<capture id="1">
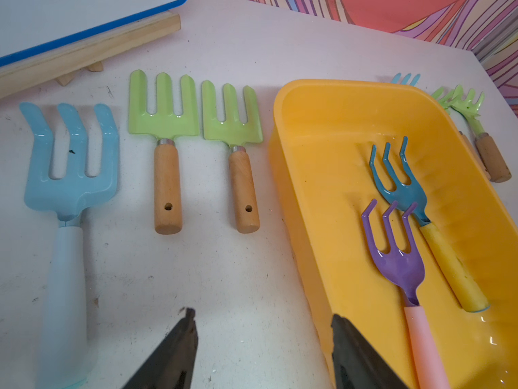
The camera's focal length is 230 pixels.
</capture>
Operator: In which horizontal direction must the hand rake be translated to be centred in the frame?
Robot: Right
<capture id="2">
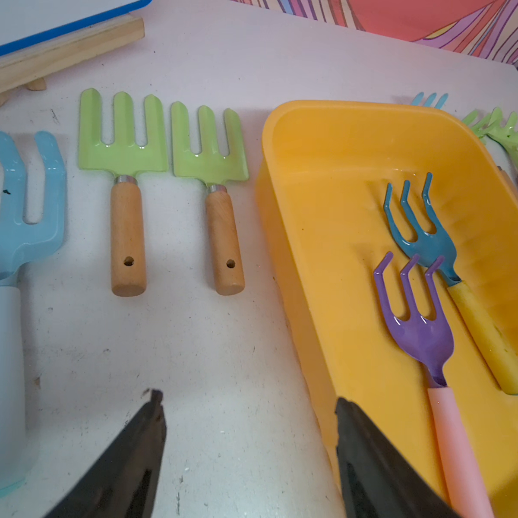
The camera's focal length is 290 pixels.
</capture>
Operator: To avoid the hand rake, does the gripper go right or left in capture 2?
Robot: Right
